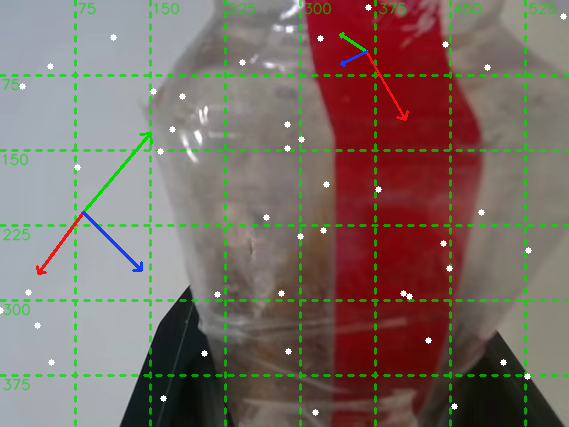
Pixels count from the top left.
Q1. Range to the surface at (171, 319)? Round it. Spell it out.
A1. three inches

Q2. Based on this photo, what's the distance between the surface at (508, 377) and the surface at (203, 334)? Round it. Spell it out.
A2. two inches

